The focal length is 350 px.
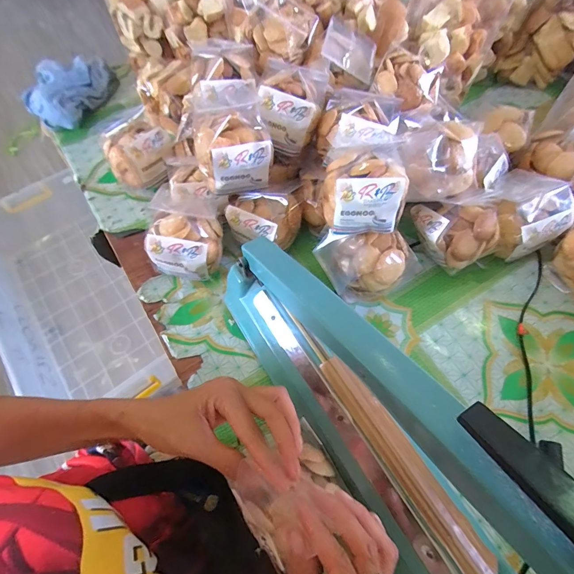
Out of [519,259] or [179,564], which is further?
[519,259]

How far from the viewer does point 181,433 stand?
26.6 centimetres

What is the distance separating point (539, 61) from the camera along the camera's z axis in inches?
24.76

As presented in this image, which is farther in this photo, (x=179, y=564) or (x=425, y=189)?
(x=425, y=189)

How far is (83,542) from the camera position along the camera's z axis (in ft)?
0.74

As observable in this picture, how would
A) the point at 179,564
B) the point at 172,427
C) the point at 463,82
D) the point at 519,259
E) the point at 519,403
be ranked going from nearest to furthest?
the point at 172,427
the point at 179,564
the point at 519,403
the point at 519,259
the point at 463,82

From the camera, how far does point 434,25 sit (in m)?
0.52

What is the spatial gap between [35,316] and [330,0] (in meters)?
1.22

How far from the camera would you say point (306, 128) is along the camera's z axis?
450 mm

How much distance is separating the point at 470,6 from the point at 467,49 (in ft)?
0.18

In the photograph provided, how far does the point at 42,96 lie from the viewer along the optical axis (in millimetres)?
593

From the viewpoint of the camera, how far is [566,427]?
1.281 ft

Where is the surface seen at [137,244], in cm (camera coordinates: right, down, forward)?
(-21.9, -6.2, 51.2)

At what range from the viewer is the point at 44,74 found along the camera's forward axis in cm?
63.1

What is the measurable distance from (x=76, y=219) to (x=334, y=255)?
1.27 meters

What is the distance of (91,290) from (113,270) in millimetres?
99

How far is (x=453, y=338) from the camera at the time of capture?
1.454ft

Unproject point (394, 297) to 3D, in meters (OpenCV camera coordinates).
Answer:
(0.145, 0.015, 0.472)

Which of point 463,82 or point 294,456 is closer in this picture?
point 294,456

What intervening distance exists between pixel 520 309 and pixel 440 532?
0.31m

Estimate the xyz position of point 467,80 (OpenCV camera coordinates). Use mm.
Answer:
(279, -318, 546)

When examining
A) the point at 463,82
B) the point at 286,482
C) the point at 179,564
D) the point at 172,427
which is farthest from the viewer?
the point at 463,82

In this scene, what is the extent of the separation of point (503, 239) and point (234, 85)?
1.345ft
